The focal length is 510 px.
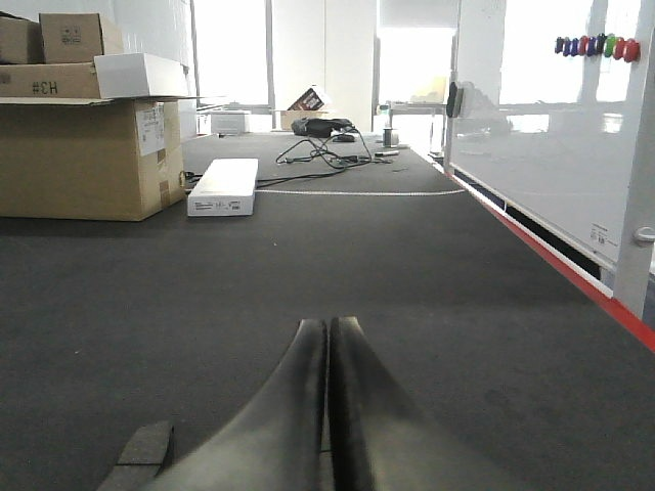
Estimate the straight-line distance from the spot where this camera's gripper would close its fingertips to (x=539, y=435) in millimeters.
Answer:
371

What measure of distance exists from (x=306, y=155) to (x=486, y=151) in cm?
95.1

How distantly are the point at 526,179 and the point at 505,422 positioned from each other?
760mm

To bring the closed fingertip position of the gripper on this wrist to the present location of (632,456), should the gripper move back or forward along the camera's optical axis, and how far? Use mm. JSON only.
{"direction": "forward", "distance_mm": 272}

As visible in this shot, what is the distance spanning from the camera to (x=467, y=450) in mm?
67

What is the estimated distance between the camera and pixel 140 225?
40.79 inches

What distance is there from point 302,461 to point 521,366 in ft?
1.668

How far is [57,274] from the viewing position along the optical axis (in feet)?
2.512

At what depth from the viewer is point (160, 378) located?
19.35 inches

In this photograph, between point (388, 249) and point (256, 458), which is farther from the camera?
point (388, 249)

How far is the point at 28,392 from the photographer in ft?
1.541

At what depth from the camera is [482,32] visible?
1406mm

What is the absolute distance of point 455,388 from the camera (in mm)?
480

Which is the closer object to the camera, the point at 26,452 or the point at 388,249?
the point at 26,452

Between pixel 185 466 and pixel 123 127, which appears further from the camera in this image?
pixel 123 127

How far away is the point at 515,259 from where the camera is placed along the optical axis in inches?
33.06

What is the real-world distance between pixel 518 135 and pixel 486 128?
9.92 inches

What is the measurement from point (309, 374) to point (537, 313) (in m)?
0.613

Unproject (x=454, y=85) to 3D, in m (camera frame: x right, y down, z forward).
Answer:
(0.413, -0.467, 1.646)

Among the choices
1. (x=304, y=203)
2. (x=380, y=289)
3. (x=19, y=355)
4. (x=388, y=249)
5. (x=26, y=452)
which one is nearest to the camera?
(x=26, y=452)

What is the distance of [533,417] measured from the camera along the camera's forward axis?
438mm

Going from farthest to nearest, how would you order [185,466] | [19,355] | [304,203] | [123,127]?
1. [304,203]
2. [123,127]
3. [19,355]
4. [185,466]

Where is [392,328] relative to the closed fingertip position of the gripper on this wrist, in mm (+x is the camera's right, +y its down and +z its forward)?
(77, 87, 476)

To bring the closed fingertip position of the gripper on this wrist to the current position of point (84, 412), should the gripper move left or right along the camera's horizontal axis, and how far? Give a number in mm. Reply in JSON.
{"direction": "left", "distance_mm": 210}

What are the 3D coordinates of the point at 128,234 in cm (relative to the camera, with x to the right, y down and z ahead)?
(-37.9, 1.0, 97.2)

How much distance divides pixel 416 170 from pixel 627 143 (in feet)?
3.601

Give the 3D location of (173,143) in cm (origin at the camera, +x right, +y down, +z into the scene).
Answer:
(-36.3, -20.3, 120.2)
